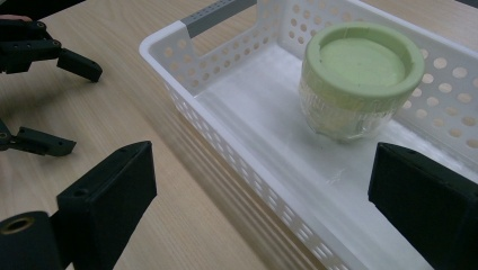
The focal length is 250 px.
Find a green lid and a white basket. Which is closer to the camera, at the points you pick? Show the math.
Green lid: at (364, 65), depth ≈ 17.7 cm
White basket: at (231, 86), depth ≈ 26.1 cm
Compare the depths: 17.7 < 26.1
Answer: green lid
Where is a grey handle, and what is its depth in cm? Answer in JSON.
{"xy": [213, 14], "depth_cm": 21.4}
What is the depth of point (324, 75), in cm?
16.3
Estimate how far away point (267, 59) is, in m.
0.28
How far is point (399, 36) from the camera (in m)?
0.18
